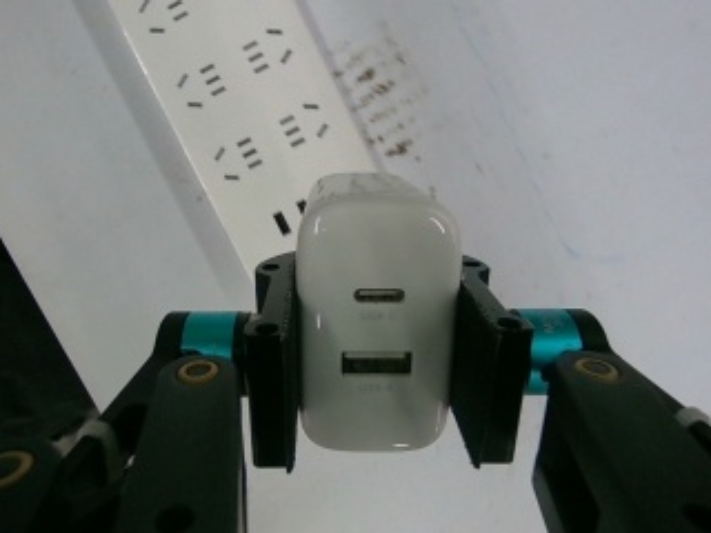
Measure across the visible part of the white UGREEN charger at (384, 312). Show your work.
True size ≈ 2.9 cm
Edge pixels: (303, 312), (454, 312)
Size in the image = 454 − 303 = 151 px
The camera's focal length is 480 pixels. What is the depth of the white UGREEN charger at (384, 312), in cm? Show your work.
Distance from the camera = focal length × true size ÷ size in the image = 480 × 2.9 ÷ 151 = 9.2 cm
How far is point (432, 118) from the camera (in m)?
0.276
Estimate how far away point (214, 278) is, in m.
0.291
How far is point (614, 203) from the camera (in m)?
0.279
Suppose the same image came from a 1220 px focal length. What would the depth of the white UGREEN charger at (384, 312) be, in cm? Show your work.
Distance from the camera = focal length × true size ÷ size in the image = 1220 × 2.9 ÷ 151 = 23.4 cm
